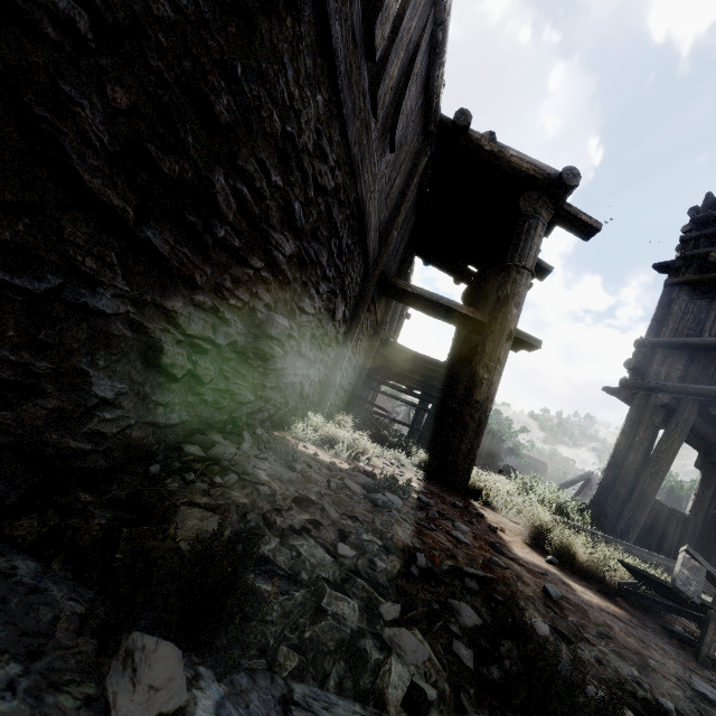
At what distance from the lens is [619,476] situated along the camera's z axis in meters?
6.32

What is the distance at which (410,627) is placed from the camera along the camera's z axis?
136 cm

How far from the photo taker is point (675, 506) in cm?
2914

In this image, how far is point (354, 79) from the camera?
2303 millimetres

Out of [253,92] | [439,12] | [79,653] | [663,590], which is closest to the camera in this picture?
[79,653]

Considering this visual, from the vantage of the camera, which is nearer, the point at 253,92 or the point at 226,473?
the point at 253,92

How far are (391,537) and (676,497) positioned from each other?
39185 mm

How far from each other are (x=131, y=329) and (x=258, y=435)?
1406mm

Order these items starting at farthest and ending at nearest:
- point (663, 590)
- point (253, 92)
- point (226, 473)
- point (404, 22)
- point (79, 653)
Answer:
point (404, 22)
point (663, 590)
point (226, 473)
point (253, 92)
point (79, 653)

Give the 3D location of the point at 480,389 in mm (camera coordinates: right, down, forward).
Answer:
(1707, 444, 4988)

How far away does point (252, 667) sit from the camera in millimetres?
1006

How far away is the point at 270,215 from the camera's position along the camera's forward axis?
1987 mm

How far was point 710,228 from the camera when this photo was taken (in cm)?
683

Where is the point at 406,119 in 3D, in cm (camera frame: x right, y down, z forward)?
(59, -288, 432)

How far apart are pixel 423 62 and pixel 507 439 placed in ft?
130

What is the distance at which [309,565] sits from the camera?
4.78 feet

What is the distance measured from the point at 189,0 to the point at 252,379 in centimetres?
198

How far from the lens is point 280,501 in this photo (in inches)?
71.8

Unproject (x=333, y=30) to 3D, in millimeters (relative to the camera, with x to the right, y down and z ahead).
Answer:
(-126, -1714, 1875)

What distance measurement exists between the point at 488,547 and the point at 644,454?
5.59 metres

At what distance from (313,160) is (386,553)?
2.28m

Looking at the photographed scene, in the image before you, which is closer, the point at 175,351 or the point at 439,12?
the point at 175,351

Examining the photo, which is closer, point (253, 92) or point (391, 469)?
point (253, 92)
